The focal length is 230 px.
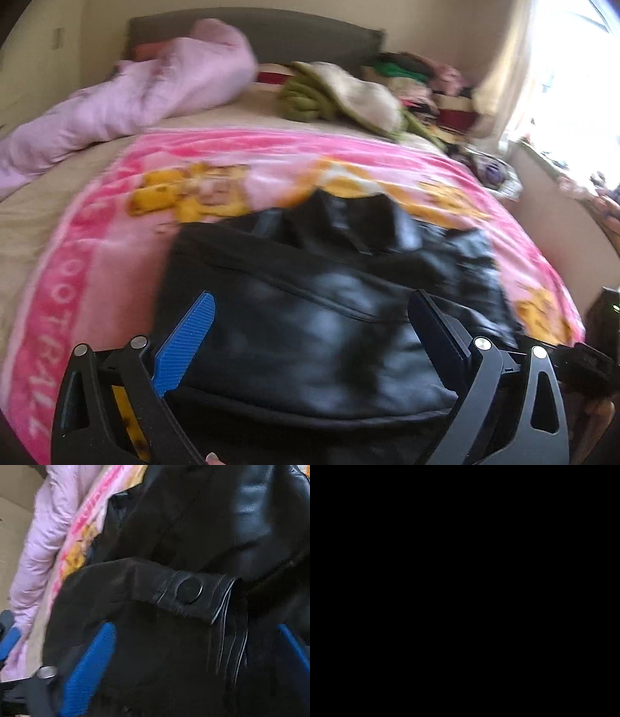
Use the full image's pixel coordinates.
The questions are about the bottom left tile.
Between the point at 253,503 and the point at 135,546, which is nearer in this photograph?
the point at 253,503

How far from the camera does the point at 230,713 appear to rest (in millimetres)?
129

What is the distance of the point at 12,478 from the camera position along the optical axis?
2.225m

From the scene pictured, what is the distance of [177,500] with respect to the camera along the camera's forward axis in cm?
21.1

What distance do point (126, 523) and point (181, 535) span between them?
0.302ft

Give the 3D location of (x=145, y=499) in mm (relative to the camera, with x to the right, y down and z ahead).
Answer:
(-13, -101, 244)

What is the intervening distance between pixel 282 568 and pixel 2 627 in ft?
0.873

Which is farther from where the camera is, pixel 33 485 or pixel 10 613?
pixel 33 485

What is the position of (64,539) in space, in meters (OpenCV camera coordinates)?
(-0.407, -0.213, 0.963)

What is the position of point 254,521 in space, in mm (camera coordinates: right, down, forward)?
(66, -46, 140)

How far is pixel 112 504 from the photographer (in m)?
0.393

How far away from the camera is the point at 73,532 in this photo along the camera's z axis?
716mm

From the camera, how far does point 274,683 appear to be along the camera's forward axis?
116 millimetres

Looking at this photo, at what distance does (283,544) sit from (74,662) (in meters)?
0.126

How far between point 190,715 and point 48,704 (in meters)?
0.117

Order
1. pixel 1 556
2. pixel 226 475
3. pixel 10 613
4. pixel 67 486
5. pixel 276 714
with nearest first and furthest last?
pixel 276 714 < pixel 226 475 < pixel 10 613 < pixel 67 486 < pixel 1 556

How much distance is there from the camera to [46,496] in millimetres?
979

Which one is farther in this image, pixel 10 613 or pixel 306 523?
pixel 10 613

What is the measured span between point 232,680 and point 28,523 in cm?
318.5

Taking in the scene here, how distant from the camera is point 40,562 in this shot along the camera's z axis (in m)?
0.938

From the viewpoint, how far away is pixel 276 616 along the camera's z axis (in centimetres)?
12.9

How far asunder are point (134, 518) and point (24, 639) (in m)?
1.088

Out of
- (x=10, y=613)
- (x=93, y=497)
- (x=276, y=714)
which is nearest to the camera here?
(x=276, y=714)
